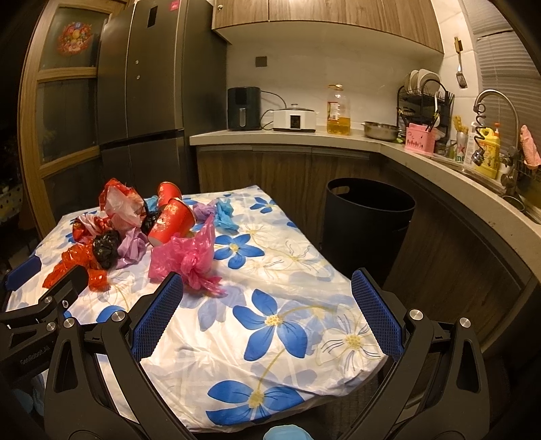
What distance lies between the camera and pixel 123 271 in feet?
0.921

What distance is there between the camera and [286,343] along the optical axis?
207 millimetres

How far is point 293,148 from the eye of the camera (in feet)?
3.106

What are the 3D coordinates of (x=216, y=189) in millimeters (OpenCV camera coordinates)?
(-286, -143, 1117)

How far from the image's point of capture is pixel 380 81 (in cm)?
110.9

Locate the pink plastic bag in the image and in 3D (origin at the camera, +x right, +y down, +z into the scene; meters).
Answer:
(186, 259), at (-0.105, 0.056, 0.248)

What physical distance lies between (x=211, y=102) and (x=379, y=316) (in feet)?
4.596

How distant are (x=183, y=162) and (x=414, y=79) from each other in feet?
4.805

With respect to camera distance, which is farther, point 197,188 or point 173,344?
point 197,188

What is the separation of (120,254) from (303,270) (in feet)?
1.048

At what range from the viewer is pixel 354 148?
2.854 ft

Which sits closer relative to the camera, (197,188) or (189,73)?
(189,73)

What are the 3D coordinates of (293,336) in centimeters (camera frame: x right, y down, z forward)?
(3.1, 14.4, 21.3)

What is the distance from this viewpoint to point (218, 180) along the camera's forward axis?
1.087 metres

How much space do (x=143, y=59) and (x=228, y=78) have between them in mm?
734

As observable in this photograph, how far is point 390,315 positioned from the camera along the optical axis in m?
0.067

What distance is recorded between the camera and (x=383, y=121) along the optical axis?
4.066ft

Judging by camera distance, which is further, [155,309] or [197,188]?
[197,188]
